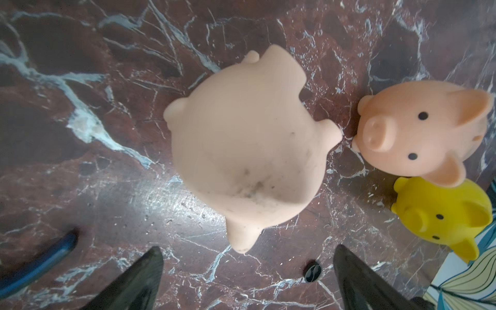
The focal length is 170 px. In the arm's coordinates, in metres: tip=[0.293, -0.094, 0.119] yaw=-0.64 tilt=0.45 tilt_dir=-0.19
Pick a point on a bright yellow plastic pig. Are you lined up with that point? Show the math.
Bright yellow plastic pig: pixel (445, 214)
Spot straight below the gripper: (233, 226)
Gap right in the image ≈ 0.317 m
Gap up in the image ≈ -0.073 m, after correcting for the viewing angle (in raw pixels, the point is above the landing spot)
Image right, in the arm's axes = (cos(yaw), sin(yaw)) = (cos(-0.64), sin(-0.64)) = (0.802, -0.597)
Image up, in the arm's axes = (-sin(yaw), cos(yaw)) = (0.597, 0.802)
Move = gap right × image right + gap up × image up = 0.317 × (0.802, -0.597) + (-0.073) × (0.597, 0.802) = (0.211, -0.248) m
Target = tip + move = (0.293, -0.094) + (0.211, -0.248) = (0.504, -0.342) m
Length of the move = √(0.211² + (-0.248)²) = 0.326 m
Lined up (within 0.02 m)? 0.326 ≥ 0.02, so no
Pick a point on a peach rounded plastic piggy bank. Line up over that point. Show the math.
Peach rounded plastic piggy bank: pixel (252, 146)
Spot straight below the gripper: (233, 226)
Gap right in the image ≈ 0.006 m
Gap up in the image ≈ 0.054 m
Image right, in the arm's axes = (cos(yaw), sin(yaw)) = (cos(-0.64), sin(-0.64)) = (0.802, -0.597)
Image up, in the arm's axes = (-sin(yaw), cos(yaw)) = (0.597, 0.802)
Move = gap right × image right + gap up × image up = 0.006 × (0.802, -0.597) + 0.054 × (0.597, 0.802) = (0.037, 0.040) m
Target = tip + move = (0.293, -0.094) + (0.037, 0.040) = (0.330, -0.054) m
Length of the move = √(0.037² + 0.040²) = 0.054 m
Lined up already (within 0.02 m)? 0.054 ≥ 0.02, so no
